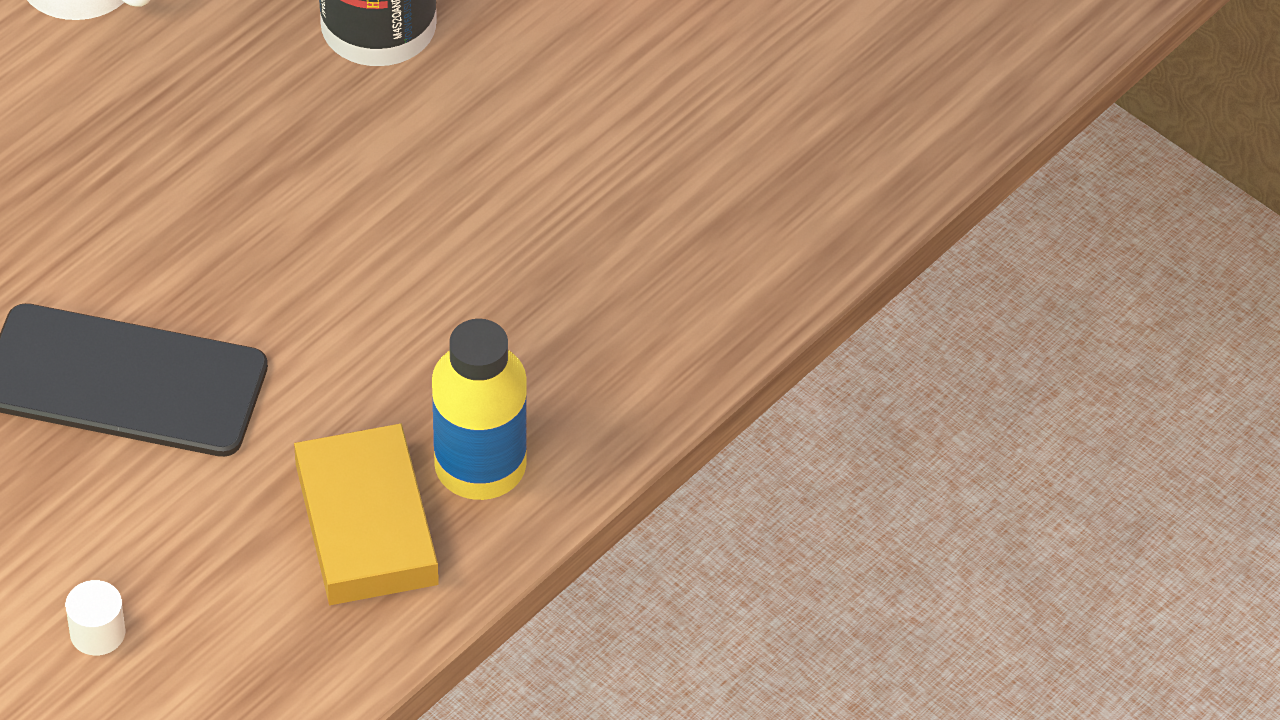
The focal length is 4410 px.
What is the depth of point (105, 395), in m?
2.343
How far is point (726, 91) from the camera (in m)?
2.488
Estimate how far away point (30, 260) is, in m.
2.406
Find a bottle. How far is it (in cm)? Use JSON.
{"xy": [479, 413], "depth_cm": 225.7}
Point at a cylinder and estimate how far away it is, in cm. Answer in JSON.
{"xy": [95, 617], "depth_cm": 223.7}
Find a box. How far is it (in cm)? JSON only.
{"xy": [366, 514], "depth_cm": 228.5}
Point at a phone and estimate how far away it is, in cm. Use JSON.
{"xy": [128, 379], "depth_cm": 234.9}
